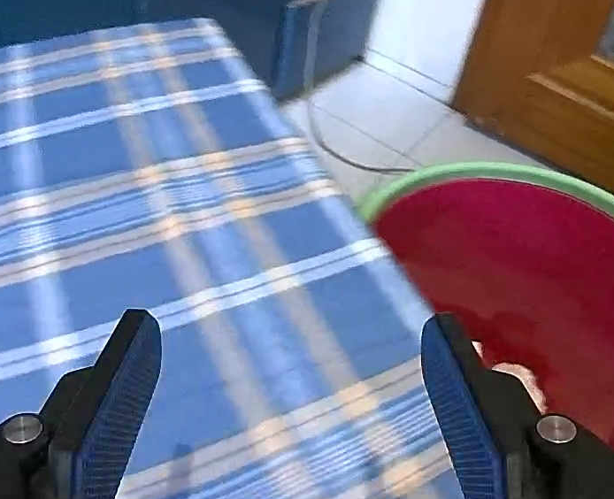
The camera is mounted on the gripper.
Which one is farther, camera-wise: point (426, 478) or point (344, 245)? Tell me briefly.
Point (344, 245) is further away.
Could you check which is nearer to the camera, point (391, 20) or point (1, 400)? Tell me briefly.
Pretty sure it's point (1, 400).
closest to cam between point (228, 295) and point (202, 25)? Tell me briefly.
Point (228, 295) sits closer.
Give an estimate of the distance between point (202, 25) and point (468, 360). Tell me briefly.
It's about 15.3 inches.
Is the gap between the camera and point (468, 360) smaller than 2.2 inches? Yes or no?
No
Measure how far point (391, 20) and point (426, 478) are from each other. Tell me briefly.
My estimate is 54.3 inches.
